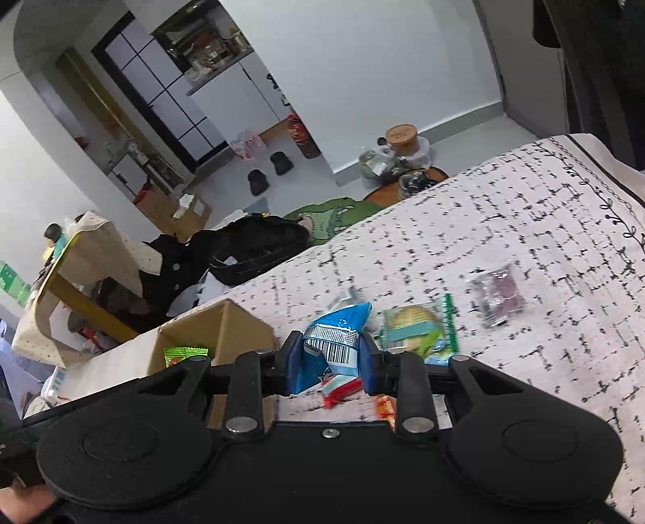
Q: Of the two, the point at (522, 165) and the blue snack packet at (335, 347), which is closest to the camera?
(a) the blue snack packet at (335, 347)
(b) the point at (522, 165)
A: a
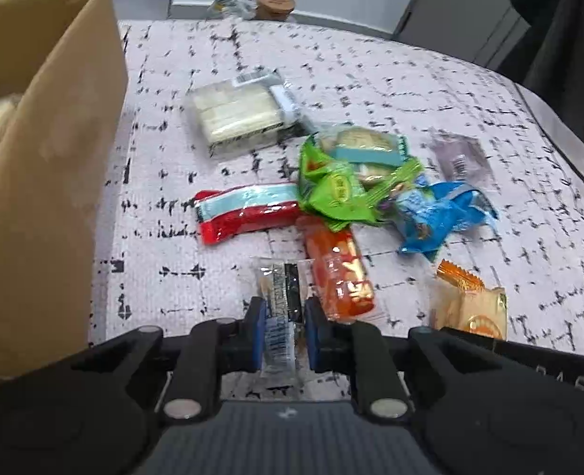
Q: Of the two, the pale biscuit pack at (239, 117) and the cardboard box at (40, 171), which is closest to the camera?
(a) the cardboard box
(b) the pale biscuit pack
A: a
